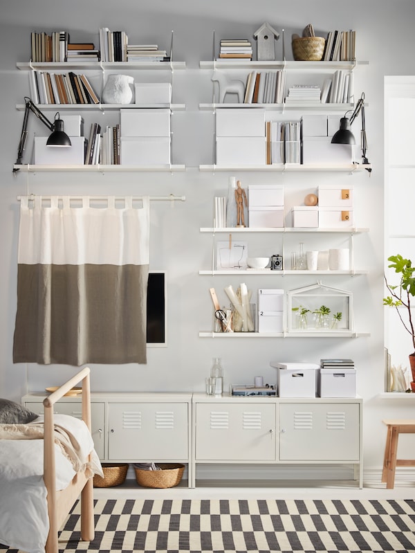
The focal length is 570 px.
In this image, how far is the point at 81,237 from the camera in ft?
12.3

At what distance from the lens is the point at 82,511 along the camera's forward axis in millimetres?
2762

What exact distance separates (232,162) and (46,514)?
243cm

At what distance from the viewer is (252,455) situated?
11.6ft

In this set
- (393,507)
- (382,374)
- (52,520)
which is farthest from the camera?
(382,374)

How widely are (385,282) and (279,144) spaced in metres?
1.19

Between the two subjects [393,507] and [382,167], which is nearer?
[393,507]

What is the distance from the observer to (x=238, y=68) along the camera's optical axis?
12.5 feet

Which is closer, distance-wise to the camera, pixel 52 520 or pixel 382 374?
pixel 52 520

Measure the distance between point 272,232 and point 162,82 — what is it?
1263mm

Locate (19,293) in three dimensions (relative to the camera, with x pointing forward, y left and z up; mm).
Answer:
(3762, 1242, -110)

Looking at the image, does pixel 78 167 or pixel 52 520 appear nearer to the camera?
pixel 52 520

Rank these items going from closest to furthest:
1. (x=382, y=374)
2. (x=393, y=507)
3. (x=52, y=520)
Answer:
(x=52, y=520) → (x=393, y=507) → (x=382, y=374)

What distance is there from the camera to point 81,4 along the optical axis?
3840 millimetres

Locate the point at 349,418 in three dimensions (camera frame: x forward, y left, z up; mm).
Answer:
(3531, -883, -881)

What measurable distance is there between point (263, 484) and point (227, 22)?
308 cm

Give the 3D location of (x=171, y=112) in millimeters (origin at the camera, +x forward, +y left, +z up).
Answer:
(3812, 239, 1099)

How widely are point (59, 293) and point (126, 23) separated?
1.87m

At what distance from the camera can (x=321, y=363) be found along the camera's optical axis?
3646 mm

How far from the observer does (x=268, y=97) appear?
3.76m

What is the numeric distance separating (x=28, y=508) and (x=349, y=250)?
261 cm

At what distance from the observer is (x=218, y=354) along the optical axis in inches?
151

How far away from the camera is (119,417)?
3.55 m
